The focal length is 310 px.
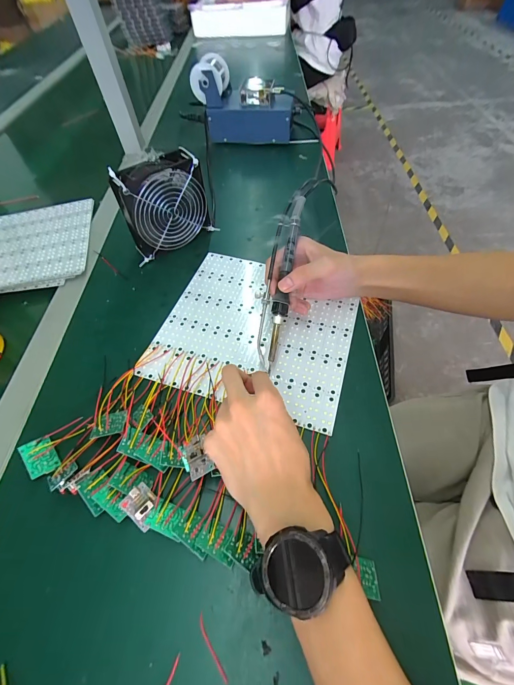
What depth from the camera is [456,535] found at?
1.177ft

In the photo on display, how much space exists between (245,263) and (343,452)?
302 millimetres

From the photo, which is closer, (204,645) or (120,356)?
(204,645)

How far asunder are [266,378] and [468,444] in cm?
31.7

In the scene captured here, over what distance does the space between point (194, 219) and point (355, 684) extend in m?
0.509

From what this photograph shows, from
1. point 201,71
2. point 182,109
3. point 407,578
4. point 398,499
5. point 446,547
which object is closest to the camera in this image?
point 407,578

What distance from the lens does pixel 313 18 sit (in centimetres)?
176.3

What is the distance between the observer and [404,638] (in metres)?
0.223

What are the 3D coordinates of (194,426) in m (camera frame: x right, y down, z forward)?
(-0.066, 0.089, 0.328)

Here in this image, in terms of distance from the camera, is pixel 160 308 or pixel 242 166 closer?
pixel 160 308

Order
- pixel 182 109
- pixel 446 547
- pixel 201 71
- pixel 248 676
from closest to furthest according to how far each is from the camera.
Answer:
pixel 248 676
pixel 446 547
pixel 201 71
pixel 182 109

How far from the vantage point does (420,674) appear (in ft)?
0.682

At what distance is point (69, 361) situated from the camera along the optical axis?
0.386m

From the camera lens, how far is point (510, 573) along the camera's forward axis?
0.320 m

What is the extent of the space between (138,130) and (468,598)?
946mm

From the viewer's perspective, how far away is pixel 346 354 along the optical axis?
0.373 m

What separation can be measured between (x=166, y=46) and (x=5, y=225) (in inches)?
46.75

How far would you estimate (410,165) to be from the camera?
220.4 cm

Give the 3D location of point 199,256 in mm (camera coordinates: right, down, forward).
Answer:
(-91, -135, 486)

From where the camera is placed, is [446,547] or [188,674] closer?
[188,674]

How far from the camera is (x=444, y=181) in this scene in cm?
207.0

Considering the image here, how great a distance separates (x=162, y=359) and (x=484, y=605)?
1.435ft

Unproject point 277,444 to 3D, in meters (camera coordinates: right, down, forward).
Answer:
(0.017, 0.081, 0.247)
